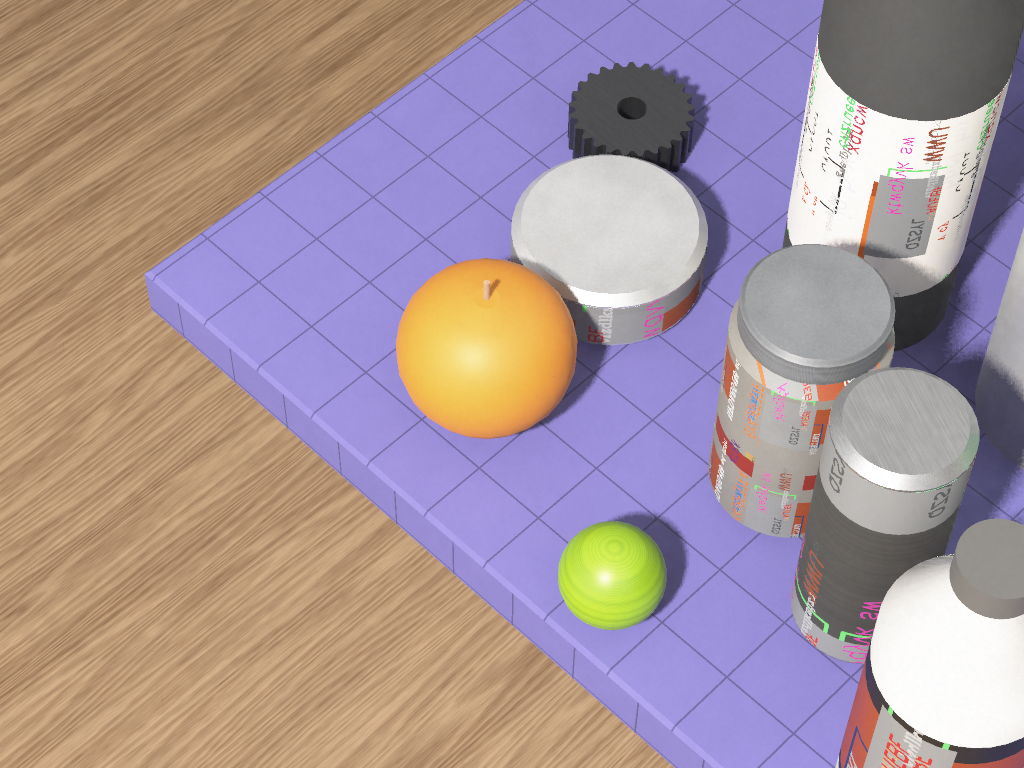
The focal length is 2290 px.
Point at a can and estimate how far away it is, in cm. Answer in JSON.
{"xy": [614, 245], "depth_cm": 98.0}
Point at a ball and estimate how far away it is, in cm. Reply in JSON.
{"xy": [612, 575], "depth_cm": 88.0}
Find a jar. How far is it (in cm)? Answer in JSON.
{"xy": [792, 377], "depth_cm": 84.6}
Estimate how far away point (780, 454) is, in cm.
88.3
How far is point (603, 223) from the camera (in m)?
0.987
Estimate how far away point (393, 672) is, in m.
1.965
